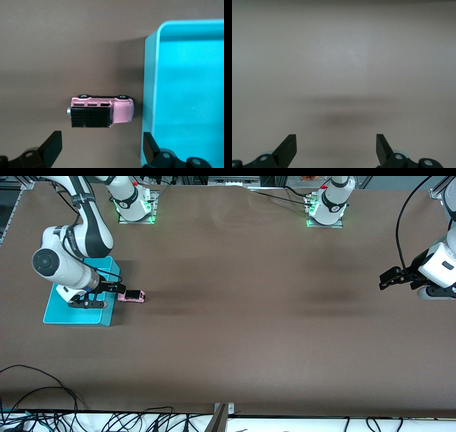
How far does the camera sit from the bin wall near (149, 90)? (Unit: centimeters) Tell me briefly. Somewhere near 22.4 centimeters.
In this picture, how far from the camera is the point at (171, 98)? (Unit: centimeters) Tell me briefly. Roughly 30.1 centimeters from the viewpoint.
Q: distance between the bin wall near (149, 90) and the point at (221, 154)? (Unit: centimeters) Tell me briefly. Close to 28.5 centimeters.
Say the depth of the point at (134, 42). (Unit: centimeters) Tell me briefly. About 27.0 centimeters.
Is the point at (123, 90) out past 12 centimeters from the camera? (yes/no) yes
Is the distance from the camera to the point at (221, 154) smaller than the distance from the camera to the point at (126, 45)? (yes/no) no
